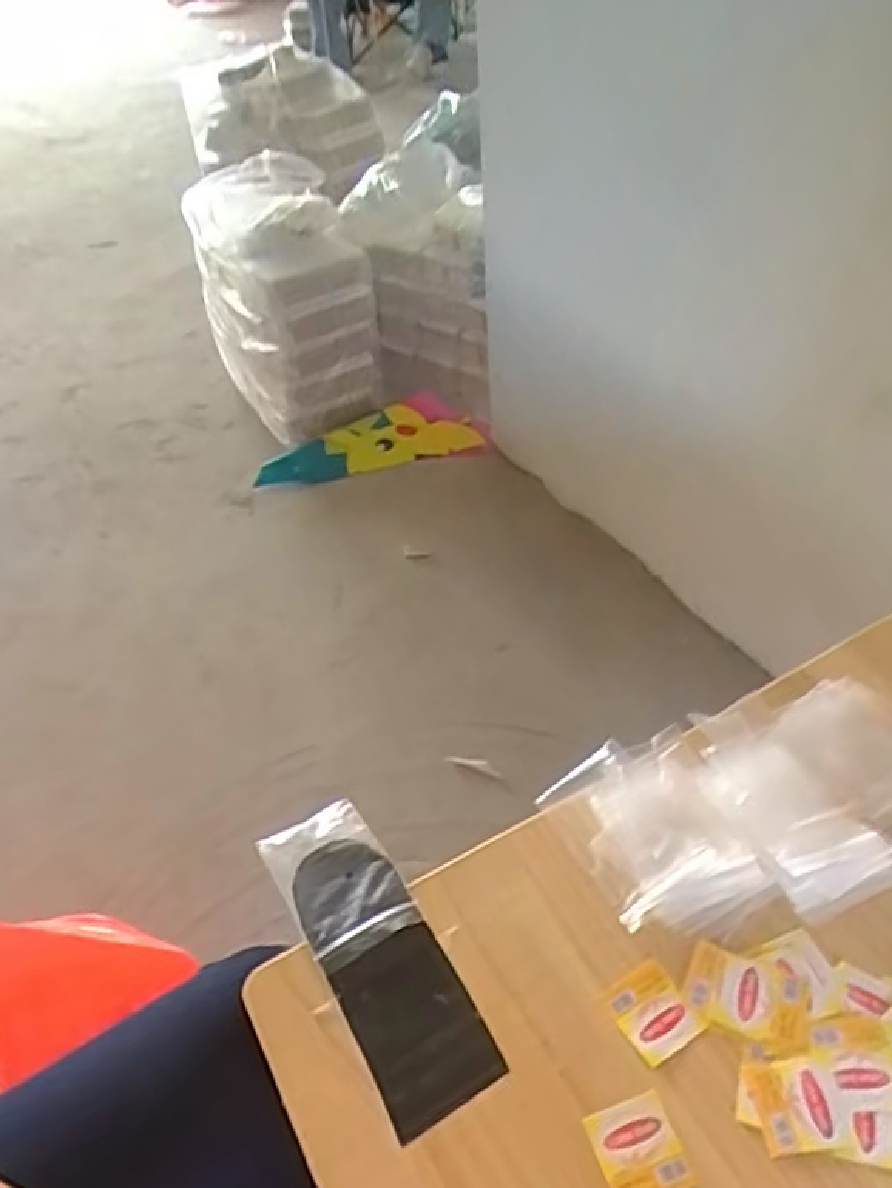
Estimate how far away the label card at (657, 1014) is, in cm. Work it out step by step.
Opposite edges: (624, 977), (681, 1051)
Real size ≈ 4.9 cm
Size in the image = √((681 − 624)² + (1051 − 977)²) = 93 px
Focal length ≈ 880 px
Distance = focal length × real size / size in the image = 880 × 4.9 / 93 = 46.4 cm
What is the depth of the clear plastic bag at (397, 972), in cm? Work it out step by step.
Opposite edges: (310, 817), (457, 1110)
Real size ≈ 18.8 cm
Size in the image = √((457 − 310)² + (1110 − 817)²) = 328 px
Distance = focal length × real size / size in the image = 880 × 18.8 / 328 = 50.4 cm
